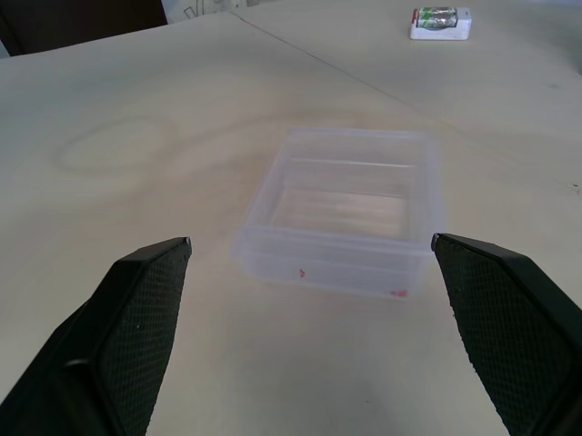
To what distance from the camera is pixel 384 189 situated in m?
0.25

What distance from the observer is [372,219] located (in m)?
0.24

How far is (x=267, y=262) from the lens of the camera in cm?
19.5

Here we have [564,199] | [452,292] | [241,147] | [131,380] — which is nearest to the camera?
[131,380]

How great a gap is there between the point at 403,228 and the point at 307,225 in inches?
2.41

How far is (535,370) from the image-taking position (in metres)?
0.06

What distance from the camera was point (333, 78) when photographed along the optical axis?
0.40m

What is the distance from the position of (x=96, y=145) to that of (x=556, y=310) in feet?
1.18

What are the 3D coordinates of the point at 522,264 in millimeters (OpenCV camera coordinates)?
(49, 10, 73)

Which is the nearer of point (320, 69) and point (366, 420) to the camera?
point (366, 420)

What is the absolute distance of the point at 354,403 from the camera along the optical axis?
13.2 centimetres

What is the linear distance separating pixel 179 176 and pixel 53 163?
12.5cm

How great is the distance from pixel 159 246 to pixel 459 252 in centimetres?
7.5

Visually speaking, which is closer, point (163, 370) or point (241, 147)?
point (163, 370)

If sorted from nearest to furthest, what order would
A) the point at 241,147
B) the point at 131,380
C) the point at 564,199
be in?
1. the point at 131,380
2. the point at 564,199
3. the point at 241,147

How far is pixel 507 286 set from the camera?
0.230ft

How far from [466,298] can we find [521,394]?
0.078ft

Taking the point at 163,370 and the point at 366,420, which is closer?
the point at 163,370

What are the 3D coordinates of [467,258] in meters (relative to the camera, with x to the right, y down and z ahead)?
(0.044, 0.010, 0.085)

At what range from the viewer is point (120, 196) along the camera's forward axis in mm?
272

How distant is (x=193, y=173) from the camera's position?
0.946 feet

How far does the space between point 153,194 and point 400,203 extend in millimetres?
181

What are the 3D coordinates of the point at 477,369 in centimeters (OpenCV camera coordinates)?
(4.4, 3.4, 8.0)
